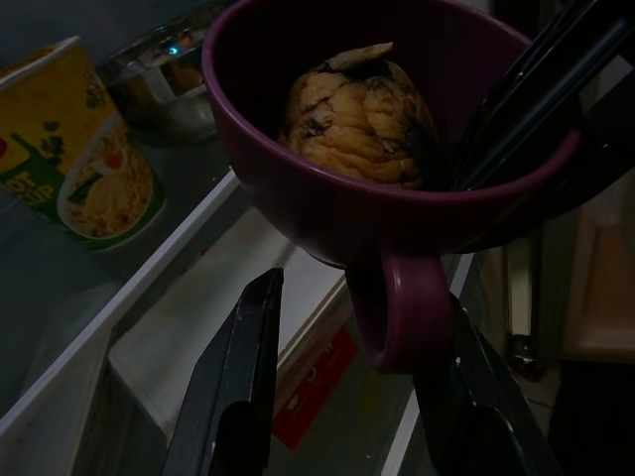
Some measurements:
> At what distance from the camera does the spot at pixel x=570, y=311 appear?
Options: 48.1 centimeters | 24.0 centimeters | 12.0 centimeters
48.1 centimeters
> The spot at pixel x=514, y=400 or the spot at pixel x=64, y=43, which one's closer?
Options: the spot at pixel x=514, y=400 | the spot at pixel x=64, y=43
the spot at pixel x=514, y=400
> Which is nearer to the camera, would you say: the spot at pixel x=549, y=46 or the spot at pixel x=323, y=376?
Options: the spot at pixel x=549, y=46 | the spot at pixel x=323, y=376
the spot at pixel x=549, y=46
